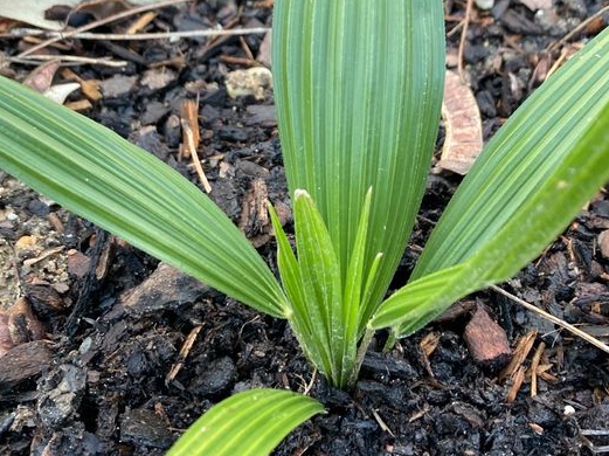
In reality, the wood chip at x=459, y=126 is 14 millimetres wide.
